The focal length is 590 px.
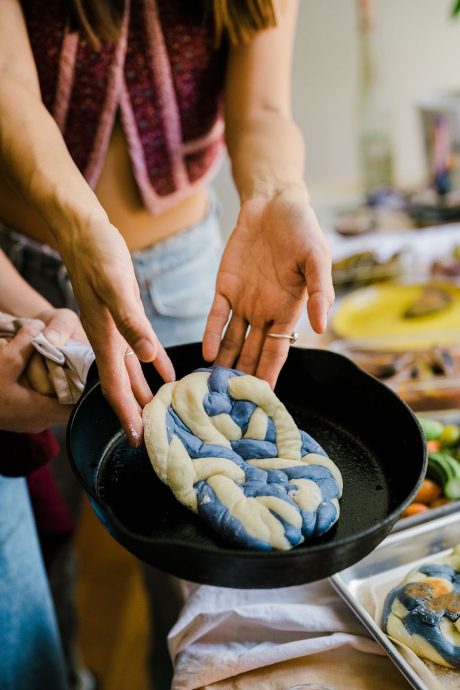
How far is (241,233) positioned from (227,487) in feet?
1.33

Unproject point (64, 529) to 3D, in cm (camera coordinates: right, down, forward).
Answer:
(-35, 39, 125)

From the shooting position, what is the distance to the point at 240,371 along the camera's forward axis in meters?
0.79

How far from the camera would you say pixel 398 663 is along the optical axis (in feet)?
1.92

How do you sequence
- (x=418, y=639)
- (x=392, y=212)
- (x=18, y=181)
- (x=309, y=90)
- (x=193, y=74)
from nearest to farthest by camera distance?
(x=418, y=639) < (x=18, y=181) < (x=193, y=74) < (x=392, y=212) < (x=309, y=90)

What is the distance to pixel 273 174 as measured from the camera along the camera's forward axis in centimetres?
92

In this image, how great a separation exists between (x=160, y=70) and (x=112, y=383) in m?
0.58

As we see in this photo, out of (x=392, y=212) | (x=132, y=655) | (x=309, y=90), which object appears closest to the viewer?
(x=132, y=655)

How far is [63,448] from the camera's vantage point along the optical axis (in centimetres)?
124

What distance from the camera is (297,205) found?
0.81 m

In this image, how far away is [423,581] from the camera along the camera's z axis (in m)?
0.68

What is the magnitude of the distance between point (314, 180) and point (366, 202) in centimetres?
81

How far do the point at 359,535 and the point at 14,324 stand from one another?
1.73 feet

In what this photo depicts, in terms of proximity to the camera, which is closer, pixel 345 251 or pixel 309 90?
pixel 345 251

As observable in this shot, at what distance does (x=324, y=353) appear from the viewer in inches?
31.3

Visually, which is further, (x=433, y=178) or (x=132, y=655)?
(x=433, y=178)

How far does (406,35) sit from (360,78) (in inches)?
26.8

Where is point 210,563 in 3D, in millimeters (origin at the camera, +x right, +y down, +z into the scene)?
(-17, 187, 501)

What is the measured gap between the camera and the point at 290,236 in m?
0.78

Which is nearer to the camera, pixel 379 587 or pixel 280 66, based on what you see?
pixel 379 587

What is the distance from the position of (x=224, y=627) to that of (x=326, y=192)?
190 cm

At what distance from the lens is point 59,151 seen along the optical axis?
75 cm

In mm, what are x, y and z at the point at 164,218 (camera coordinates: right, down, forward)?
(-124, -239, 1106)
